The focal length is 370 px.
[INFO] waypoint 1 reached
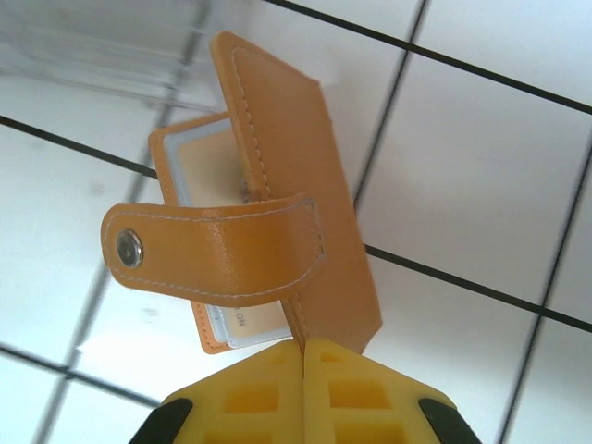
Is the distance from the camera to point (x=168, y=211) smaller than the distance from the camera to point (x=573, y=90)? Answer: Yes.
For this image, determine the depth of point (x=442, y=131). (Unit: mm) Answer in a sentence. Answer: The camera depth at point (x=442, y=131) is 174 millimetres.
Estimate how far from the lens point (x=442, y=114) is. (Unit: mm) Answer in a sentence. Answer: The estimated depth of point (x=442, y=114) from the camera is 175 millimetres.
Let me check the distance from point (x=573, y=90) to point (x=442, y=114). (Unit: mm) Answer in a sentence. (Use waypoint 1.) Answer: Taking depth into account, point (x=573, y=90) and point (x=442, y=114) are 66 millimetres apart.
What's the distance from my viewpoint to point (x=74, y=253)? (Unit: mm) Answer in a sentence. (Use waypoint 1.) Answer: Looking through the camera, point (x=74, y=253) is about 170 millimetres away.
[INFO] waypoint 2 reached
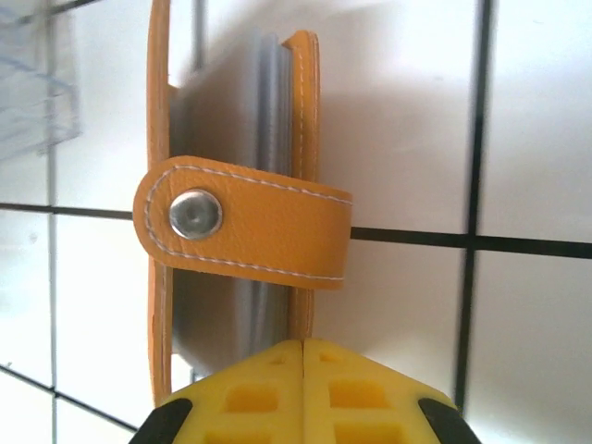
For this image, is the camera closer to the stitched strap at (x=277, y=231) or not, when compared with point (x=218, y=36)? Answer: Yes.
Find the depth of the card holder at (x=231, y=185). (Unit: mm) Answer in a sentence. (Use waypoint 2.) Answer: The card holder at (x=231, y=185) lies at roughly 67 millimetres from the camera.
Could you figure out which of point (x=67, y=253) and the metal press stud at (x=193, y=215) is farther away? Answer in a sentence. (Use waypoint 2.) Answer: When point (x=67, y=253) and the metal press stud at (x=193, y=215) are compared by camera distance, the farther is point (x=67, y=253).
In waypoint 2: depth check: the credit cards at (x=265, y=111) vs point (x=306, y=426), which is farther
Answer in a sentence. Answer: Of the credit cards at (x=265, y=111) and point (x=306, y=426), the one sitting further away is the credit cards at (x=265, y=111).
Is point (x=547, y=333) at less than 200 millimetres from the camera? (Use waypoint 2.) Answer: Yes.
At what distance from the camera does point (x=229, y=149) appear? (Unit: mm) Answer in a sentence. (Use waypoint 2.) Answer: The distance from the camera to point (x=229, y=149) is 85 millimetres.
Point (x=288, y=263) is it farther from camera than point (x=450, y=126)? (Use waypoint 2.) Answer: No.
